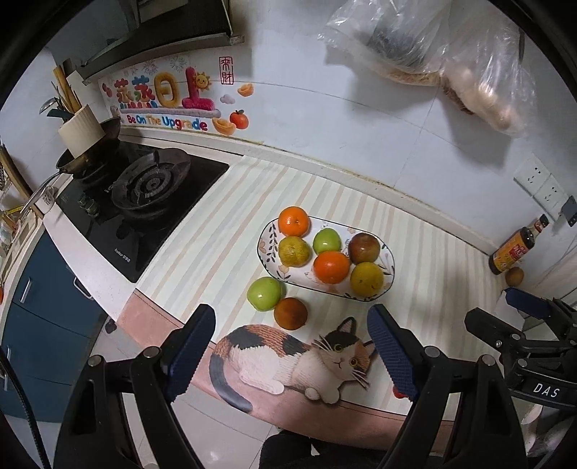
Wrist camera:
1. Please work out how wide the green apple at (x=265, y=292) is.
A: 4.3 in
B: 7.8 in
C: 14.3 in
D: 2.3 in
D: 2.3 in
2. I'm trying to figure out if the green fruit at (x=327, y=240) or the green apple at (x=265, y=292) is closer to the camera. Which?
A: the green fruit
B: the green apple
B: the green apple
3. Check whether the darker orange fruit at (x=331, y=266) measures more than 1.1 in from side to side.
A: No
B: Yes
B: Yes
